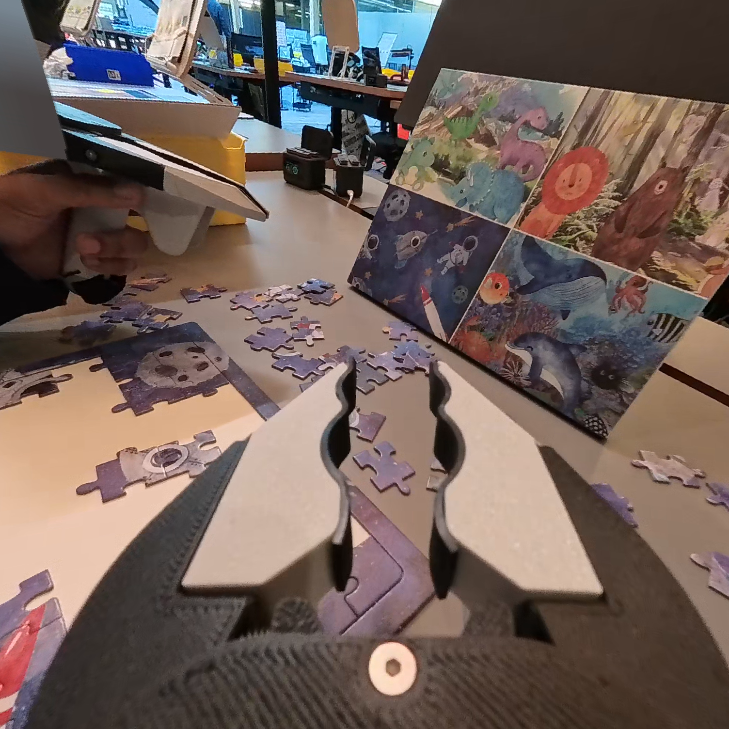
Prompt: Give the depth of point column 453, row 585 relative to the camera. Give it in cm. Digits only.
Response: 7.1

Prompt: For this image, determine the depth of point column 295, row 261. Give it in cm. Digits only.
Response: 49.5

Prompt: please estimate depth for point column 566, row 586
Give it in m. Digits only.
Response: 0.058

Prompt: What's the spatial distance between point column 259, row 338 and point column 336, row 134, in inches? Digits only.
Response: 132.4

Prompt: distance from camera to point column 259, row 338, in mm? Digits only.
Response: 353

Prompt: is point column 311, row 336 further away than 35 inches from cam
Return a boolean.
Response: false

